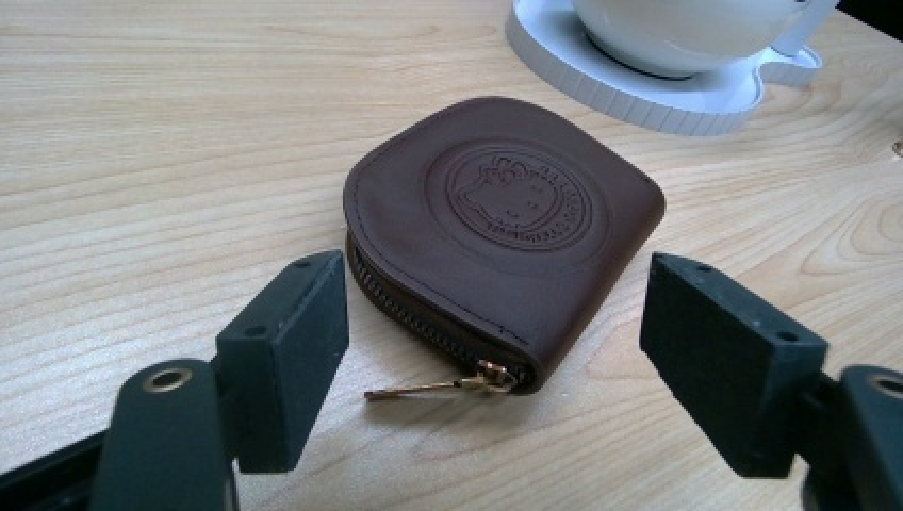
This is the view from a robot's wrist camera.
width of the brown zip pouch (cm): 8.5
